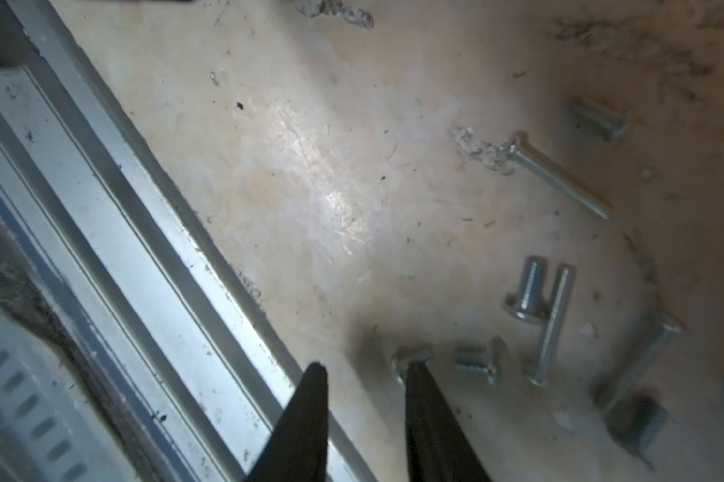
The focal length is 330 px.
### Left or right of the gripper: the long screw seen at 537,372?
That's right.

